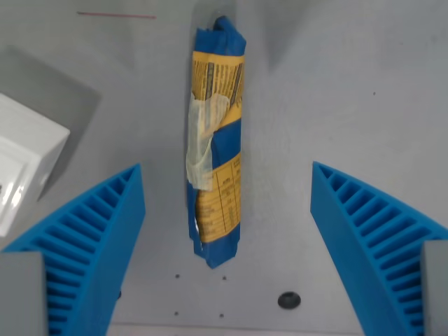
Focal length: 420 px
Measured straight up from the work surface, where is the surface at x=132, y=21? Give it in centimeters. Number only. 0.0
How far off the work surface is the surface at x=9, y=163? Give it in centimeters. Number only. 5.0
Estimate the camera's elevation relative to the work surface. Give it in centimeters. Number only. 26.6
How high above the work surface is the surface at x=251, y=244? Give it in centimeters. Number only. 0.0
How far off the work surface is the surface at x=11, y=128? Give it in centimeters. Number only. 3.3
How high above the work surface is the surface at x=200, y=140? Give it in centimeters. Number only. 3.6
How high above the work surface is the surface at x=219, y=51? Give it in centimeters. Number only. 3.7
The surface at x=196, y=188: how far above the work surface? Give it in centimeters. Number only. 3.8
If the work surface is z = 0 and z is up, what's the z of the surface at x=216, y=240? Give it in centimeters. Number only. 3.4
